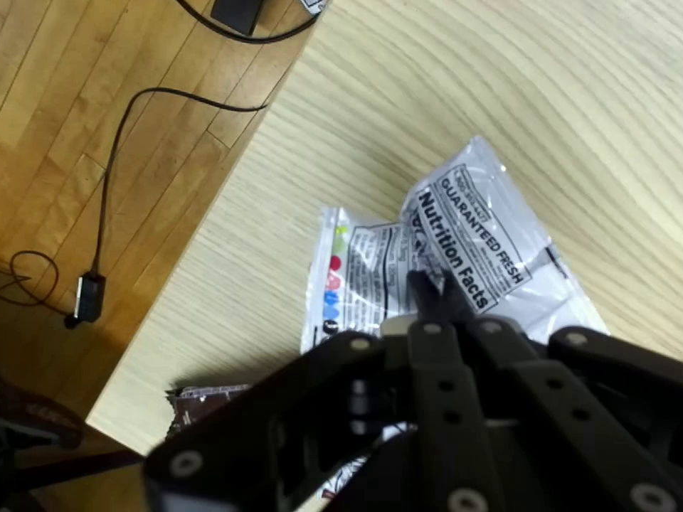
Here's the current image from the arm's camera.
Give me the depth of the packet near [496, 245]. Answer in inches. In camera coordinates, the packet near [496, 245] has a depth of 6.2 inches.
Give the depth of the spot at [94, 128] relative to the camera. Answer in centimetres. The depth of the spot at [94, 128] is 102.6 centimetres.
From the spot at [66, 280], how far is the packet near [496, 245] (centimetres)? The spot at [66, 280] and the packet near [496, 245] are 121.9 centimetres apart.
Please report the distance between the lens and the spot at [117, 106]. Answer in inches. The distance between the lens and the spot at [117, 106] is 39.5 inches.
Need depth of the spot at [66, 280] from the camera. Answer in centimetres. The spot at [66, 280] is at a depth of 117.5 centimetres.
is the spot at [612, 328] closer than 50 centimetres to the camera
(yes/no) yes
